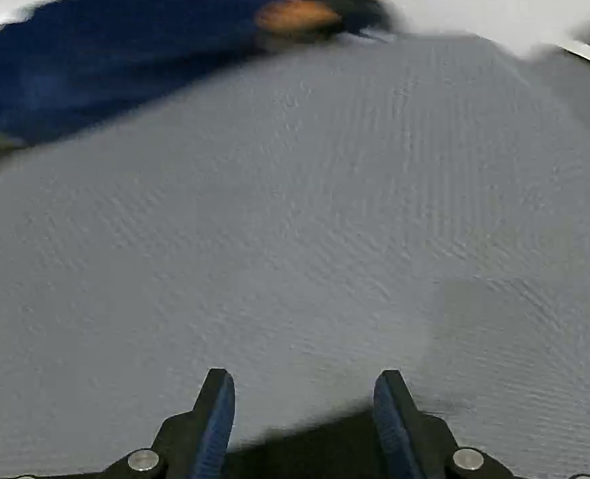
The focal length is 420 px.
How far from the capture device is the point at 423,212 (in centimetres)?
23.4

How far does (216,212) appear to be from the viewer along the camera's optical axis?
0.256m

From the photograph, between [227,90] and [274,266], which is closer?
[274,266]

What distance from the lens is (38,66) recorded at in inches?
11.68

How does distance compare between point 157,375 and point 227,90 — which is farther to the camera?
point 227,90

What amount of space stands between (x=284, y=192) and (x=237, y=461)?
159mm

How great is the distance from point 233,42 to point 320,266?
223mm

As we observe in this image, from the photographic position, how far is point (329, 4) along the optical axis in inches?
12.90

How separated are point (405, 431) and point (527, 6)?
52.4 centimetres

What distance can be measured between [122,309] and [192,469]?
17.2 centimetres

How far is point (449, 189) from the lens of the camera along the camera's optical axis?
24.1 centimetres

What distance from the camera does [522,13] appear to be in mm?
401

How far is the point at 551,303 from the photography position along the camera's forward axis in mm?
188

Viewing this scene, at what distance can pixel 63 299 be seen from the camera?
9.30 inches

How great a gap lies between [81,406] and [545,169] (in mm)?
323

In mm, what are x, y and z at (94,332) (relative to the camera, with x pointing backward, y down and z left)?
(-219, 52, 118)

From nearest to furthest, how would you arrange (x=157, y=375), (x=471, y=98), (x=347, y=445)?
(x=347, y=445) → (x=157, y=375) → (x=471, y=98)

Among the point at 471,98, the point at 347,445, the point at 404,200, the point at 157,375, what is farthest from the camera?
the point at 471,98

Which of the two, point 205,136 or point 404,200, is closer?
point 404,200

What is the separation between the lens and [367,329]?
198 millimetres

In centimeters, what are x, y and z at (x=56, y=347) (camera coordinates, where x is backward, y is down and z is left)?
(-21.7, 6.3, 14.6)

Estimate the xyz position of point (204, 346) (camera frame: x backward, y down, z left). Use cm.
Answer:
(-20.5, 5.5, 4.7)

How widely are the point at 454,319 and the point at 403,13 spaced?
34.9 centimetres
